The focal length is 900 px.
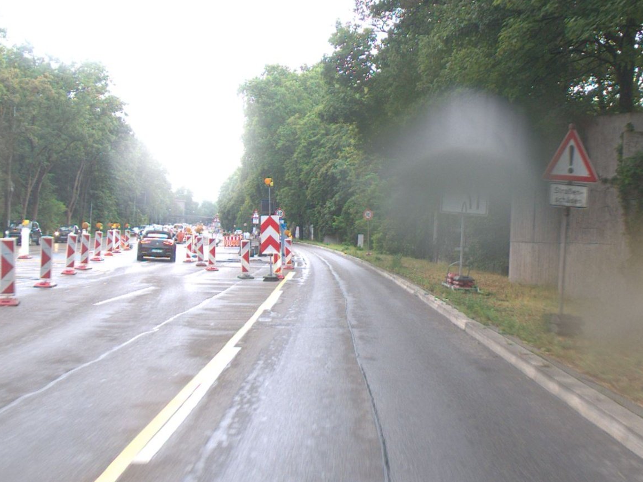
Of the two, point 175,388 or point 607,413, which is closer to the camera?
point 607,413

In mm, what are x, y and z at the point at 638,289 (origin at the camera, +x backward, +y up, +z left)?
(-20121, -1049, -7217)

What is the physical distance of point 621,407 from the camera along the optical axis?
284 inches

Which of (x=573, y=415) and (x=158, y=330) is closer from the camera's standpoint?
(x=573, y=415)

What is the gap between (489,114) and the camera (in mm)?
21511

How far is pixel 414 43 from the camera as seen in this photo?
3477cm

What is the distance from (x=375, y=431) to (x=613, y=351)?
4418 mm

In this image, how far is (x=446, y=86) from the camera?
81.8 feet

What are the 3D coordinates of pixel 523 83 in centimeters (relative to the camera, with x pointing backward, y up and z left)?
(-2213, 375, -505)

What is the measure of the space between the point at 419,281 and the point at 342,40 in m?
22.9

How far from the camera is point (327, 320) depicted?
15.9m

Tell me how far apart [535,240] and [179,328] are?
14.6 m

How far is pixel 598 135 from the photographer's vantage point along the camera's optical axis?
21.7 metres

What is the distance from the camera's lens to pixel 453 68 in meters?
26.1

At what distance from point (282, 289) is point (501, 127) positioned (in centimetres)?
745

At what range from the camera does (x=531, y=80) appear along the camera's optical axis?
21.7 metres

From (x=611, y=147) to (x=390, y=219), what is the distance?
137 feet

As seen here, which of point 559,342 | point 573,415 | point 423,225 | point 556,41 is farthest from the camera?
point 423,225

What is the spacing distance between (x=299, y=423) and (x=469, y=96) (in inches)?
649

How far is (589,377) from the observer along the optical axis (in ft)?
29.2

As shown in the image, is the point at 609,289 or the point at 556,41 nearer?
the point at 609,289

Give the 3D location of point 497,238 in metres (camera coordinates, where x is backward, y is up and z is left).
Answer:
(-32.23, 0.09, -6.36)

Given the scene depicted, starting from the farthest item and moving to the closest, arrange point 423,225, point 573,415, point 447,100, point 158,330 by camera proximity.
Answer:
1. point 423,225
2. point 447,100
3. point 158,330
4. point 573,415
